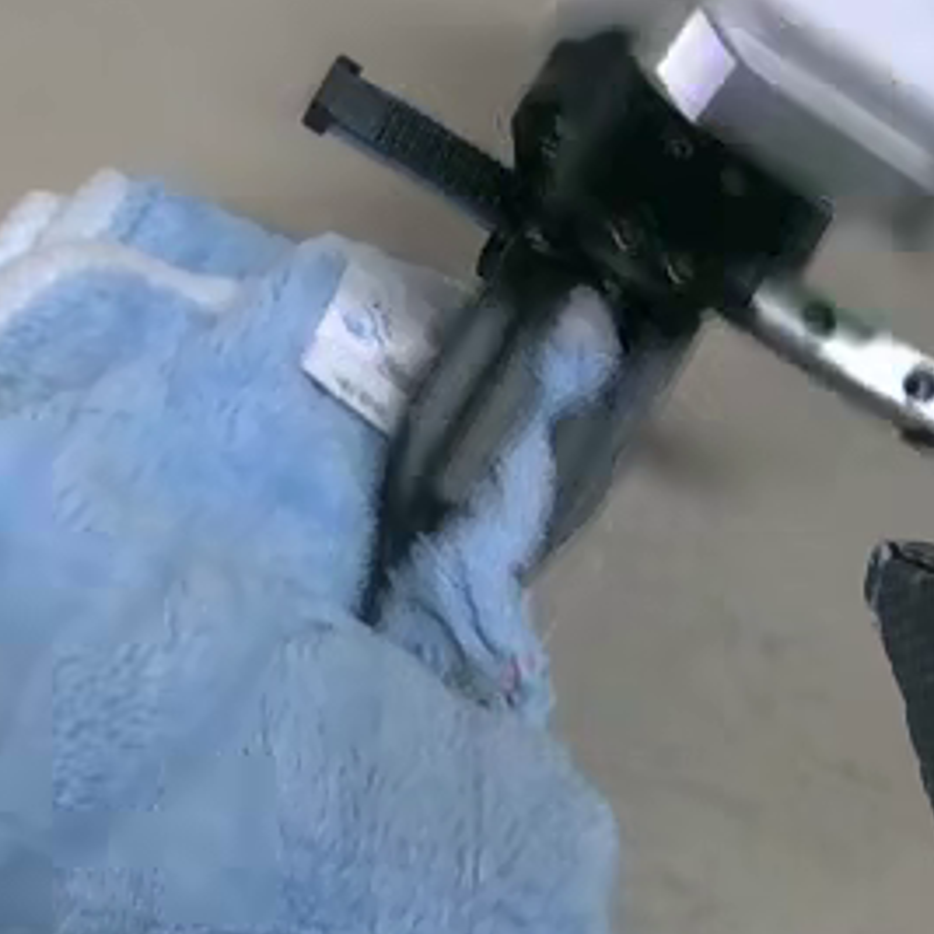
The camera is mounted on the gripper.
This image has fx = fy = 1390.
As for the small white tag and the towel, the farther away is the small white tag.
The small white tag has a width of 1.7 cm.
The distance separating the towel at (x=225, y=827) and the small white tag at (x=365, y=355) is roughly 8.2 cm.
